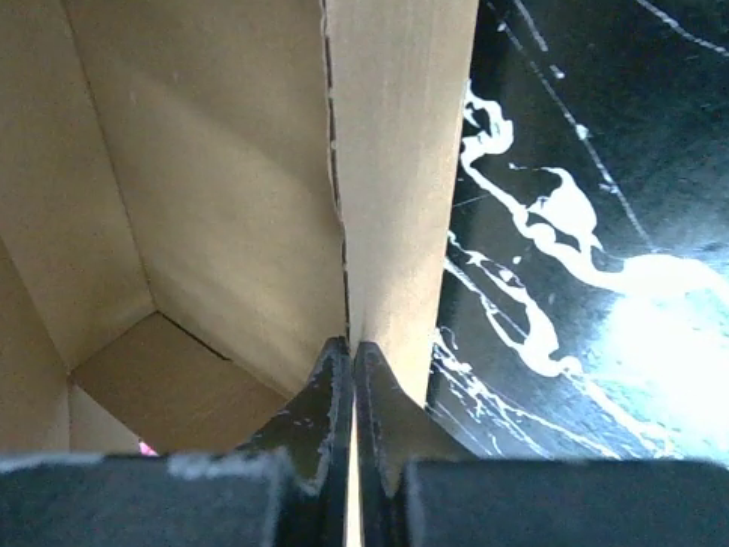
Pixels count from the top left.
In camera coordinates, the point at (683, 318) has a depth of 0.149 m.
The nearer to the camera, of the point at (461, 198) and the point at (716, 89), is the point at (716, 89).
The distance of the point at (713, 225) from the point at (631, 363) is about 0.048 m.
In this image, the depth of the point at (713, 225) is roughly 0.133 m.
